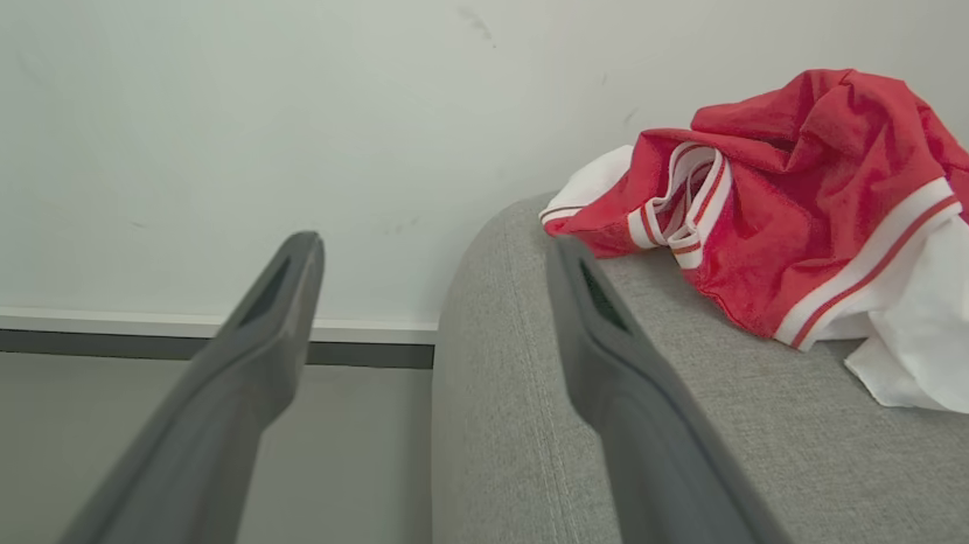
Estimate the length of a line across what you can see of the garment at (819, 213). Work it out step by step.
True size ≈ 13.5 cm
Edges: (758, 334), (889, 78)
Size in the image = √((889 − 758)² + (334 − 78)²) = 288 px
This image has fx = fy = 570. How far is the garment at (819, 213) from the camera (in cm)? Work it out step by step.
Depth = focal length × true size ÷ size in the image = 570 × 13.5 ÷ 288 = 26.7 cm
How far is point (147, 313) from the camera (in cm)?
68.1
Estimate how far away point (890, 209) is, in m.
0.243
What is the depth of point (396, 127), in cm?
56.8
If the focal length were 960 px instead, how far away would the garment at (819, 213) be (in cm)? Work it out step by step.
Depth = focal length × true size ÷ size in the image = 960 × 13.5 ÷ 288 = 45.0 cm
